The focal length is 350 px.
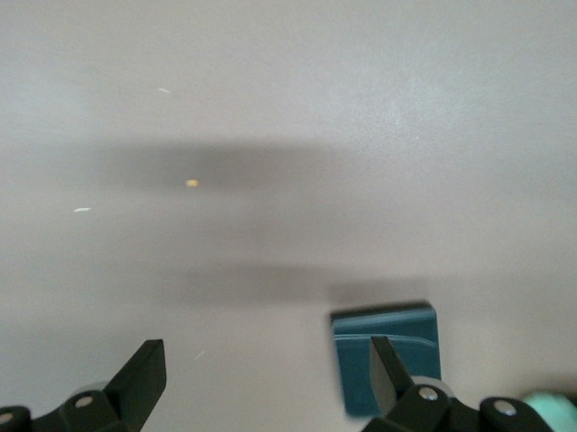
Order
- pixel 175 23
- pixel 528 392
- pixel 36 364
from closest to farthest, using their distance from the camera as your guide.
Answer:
pixel 175 23, pixel 528 392, pixel 36 364

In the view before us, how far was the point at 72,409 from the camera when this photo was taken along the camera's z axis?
9.9 centimetres

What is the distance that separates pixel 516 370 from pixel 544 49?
0.224 metres

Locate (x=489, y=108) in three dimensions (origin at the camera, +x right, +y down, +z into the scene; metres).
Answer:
(0.126, -0.069, 0.220)

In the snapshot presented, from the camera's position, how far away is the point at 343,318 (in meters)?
0.254

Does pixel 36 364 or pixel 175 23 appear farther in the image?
pixel 36 364

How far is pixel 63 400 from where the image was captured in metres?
0.290

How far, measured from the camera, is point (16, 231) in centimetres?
25.9

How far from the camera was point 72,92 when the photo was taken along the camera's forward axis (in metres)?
0.233

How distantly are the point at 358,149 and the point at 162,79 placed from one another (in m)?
0.137

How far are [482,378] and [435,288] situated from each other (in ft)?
0.277

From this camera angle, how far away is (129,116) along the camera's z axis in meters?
0.235

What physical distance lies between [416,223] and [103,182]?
22.2cm

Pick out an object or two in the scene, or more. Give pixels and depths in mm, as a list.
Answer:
- phone (354, 371): 260 mm

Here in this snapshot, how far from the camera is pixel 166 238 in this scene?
0.253 meters

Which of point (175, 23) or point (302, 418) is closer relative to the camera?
point (175, 23)

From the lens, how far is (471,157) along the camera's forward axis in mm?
228

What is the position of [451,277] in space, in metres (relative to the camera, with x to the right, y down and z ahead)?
(0.114, 0.043, 0.247)
